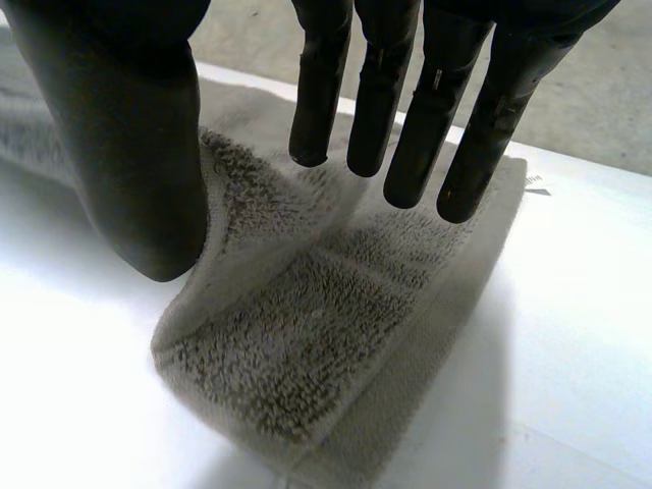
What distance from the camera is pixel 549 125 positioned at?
1.820 feet

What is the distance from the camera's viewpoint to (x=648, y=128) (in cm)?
50.6

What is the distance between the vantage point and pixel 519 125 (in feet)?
1.877

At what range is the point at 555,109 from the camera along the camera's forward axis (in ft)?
1.785

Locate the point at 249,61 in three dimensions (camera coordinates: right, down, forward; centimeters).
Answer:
(-13.5, -33.1, 73.7)

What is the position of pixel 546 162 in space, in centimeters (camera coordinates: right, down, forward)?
(28.5, -10.0, 50.7)

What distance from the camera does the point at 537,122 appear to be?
56.0 centimetres

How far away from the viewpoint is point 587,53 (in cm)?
50.7

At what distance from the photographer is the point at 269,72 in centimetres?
72.4

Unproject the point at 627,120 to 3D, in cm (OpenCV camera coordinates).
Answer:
(39.3, -15.5, 51.3)

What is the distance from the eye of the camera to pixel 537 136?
565mm

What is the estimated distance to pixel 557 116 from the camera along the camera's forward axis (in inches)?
21.51
